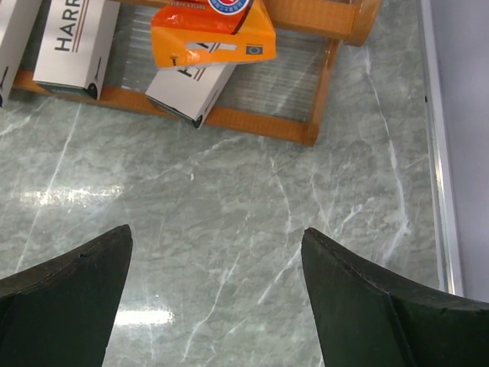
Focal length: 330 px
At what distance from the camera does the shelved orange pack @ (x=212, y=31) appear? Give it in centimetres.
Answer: 18.9
